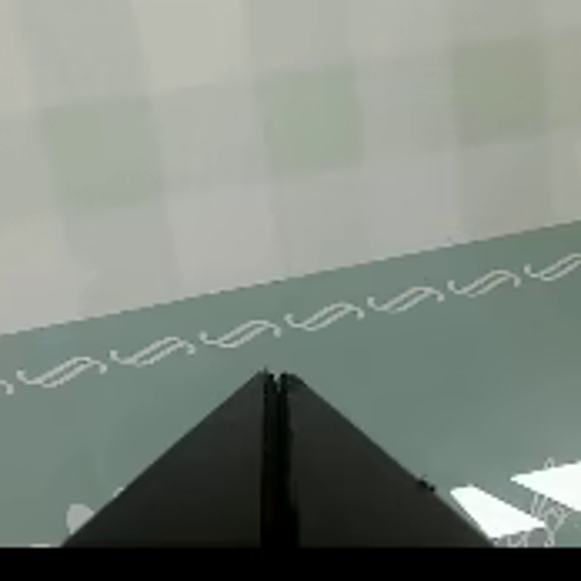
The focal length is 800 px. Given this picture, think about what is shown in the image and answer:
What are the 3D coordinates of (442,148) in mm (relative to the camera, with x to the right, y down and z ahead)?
(60, -57, 319)

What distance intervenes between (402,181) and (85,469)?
0.17 meters

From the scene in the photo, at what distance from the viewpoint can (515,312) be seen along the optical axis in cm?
34.3

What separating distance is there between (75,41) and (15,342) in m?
0.11

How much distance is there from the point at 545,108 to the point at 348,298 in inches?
4.38

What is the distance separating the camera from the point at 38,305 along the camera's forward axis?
0.977ft

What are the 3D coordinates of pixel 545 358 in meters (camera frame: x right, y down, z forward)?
(0.112, 0.030, 0.352)

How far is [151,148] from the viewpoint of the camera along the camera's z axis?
0.29m

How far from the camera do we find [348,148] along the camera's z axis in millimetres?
310

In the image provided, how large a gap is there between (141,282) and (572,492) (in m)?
0.22

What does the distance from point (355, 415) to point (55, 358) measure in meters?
0.12

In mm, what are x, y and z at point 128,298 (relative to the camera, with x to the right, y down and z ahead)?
(-61, 3, 305)

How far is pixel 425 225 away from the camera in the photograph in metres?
0.33

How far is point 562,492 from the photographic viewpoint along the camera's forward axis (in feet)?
1.21

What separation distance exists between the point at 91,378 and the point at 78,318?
0.080 feet

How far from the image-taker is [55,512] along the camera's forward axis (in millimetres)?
318

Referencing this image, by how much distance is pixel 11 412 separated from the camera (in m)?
0.30

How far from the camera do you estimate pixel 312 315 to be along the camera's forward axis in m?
0.32
